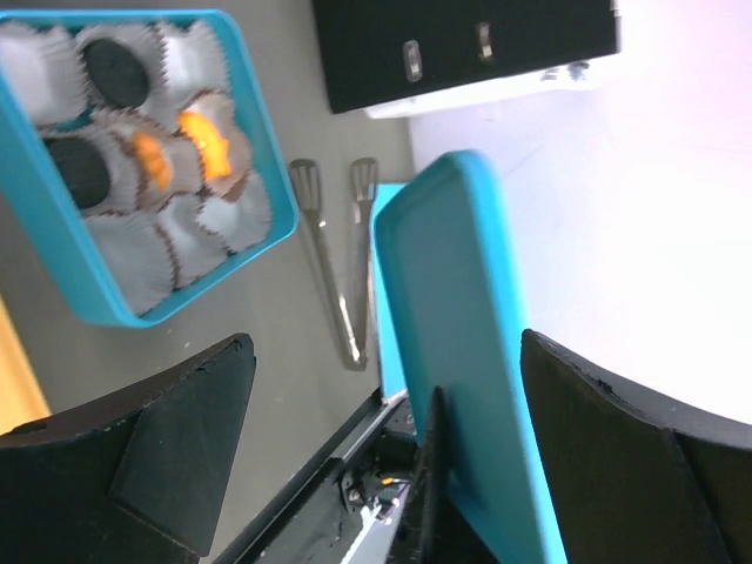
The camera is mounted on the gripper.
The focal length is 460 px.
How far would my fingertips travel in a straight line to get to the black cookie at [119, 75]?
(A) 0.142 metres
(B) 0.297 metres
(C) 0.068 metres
(B)
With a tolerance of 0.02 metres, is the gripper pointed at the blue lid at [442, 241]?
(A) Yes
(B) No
(B)
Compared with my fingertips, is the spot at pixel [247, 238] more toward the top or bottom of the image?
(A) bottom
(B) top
(B)
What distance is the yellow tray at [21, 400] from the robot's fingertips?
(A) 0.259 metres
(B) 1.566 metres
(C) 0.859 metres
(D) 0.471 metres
(A)
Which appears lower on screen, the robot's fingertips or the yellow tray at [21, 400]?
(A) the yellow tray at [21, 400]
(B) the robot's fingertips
(A)
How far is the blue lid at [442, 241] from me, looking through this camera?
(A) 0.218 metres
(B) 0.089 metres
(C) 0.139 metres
(A)
